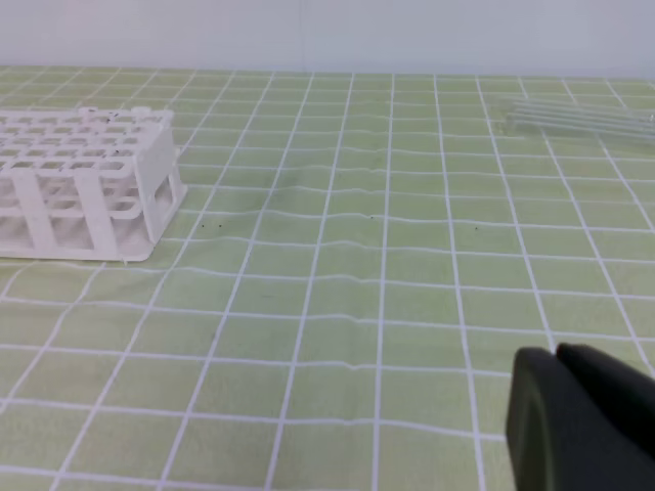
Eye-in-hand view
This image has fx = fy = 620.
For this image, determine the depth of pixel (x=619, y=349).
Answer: About 34.5 centimetres.
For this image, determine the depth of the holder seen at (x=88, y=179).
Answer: About 38.6 centimetres.
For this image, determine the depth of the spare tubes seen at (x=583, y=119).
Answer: About 61.8 centimetres.
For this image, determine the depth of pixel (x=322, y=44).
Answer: About 74.8 centimetres.
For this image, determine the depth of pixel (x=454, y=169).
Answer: About 53.1 centimetres.
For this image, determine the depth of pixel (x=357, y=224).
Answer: About 45.8 centimetres.
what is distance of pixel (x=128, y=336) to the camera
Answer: About 36.1 centimetres.
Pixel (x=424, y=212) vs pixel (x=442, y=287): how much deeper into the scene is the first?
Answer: About 7.8 centimetres.
